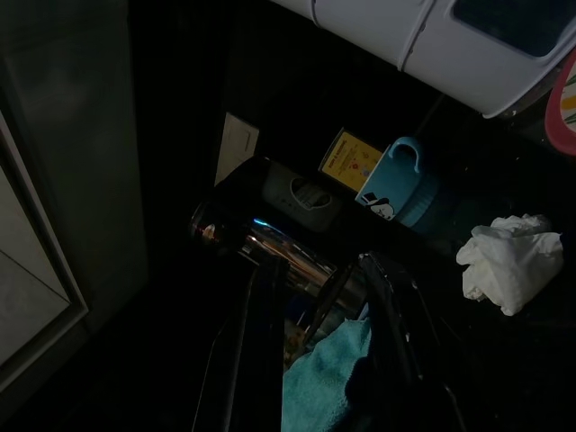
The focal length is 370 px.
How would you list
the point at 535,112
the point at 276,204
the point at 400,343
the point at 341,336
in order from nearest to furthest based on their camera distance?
the point at 400,343
the point at 535,112
the point at 341,336
the point at 276,204

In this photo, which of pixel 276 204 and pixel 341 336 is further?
pixel 276 204

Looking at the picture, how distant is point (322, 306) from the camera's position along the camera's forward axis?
54.0 centimetres

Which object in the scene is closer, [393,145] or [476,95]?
[476,95]

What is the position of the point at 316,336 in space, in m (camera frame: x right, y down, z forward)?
(0.033, 0.159, 0.476)

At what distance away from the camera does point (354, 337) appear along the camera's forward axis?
1.180ft

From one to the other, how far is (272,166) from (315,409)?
396mm

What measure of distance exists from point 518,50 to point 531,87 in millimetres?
35

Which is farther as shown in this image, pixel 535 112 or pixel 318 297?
pixel 318 297

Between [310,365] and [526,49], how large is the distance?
0.34m

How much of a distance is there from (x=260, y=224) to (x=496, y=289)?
42.6 cm

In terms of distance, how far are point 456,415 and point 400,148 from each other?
0.43 meters

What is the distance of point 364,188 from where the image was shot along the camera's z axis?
1.554 ft

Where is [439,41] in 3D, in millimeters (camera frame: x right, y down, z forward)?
(125, -147, 304)

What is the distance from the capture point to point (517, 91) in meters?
0.30

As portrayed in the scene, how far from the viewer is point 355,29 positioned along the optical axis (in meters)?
0.35

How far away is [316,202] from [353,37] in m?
0.27

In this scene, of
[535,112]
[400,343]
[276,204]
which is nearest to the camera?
[400,343]

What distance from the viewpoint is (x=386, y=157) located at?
0.46 m

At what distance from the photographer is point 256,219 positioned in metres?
0.57

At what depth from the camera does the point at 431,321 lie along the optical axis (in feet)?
0.25

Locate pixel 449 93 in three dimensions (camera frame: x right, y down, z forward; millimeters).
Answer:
(161, -124, 366)
